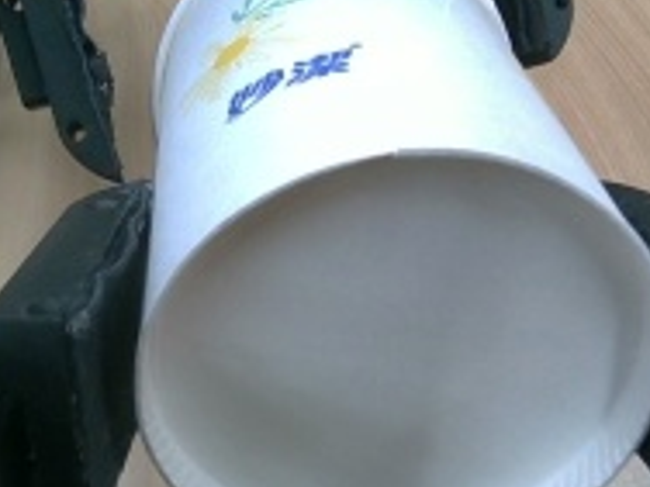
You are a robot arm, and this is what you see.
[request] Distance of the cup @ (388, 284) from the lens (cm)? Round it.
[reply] 7
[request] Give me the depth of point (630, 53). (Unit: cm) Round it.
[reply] 32
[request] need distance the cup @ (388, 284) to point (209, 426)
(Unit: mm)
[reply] 24
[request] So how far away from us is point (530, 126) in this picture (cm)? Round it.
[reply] 7
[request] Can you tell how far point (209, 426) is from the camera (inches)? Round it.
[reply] 3
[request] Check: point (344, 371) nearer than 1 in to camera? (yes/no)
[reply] No.
